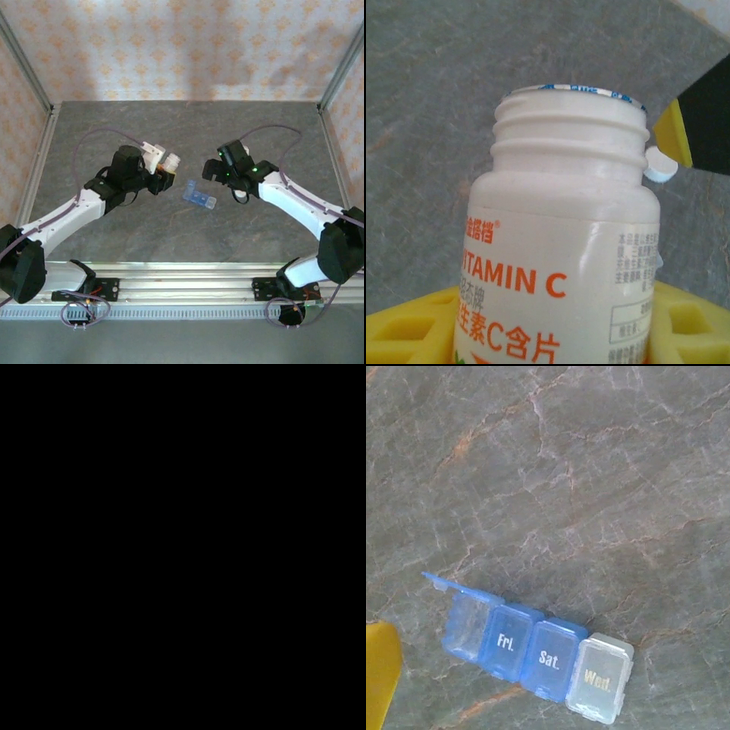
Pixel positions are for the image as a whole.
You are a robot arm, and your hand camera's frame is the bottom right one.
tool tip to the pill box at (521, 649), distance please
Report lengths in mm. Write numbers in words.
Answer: One hundred thirty millimetres
